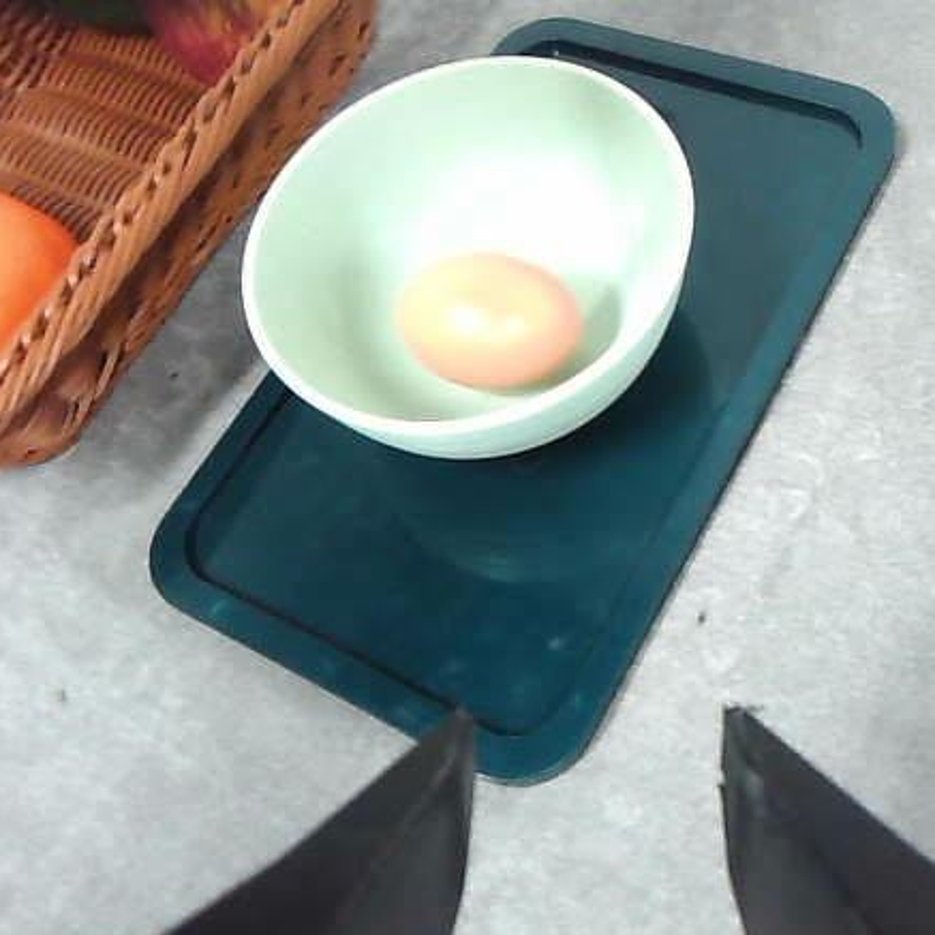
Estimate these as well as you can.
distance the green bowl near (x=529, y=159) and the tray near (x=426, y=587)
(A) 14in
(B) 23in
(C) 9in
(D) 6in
D
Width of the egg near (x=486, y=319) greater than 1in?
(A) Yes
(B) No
A
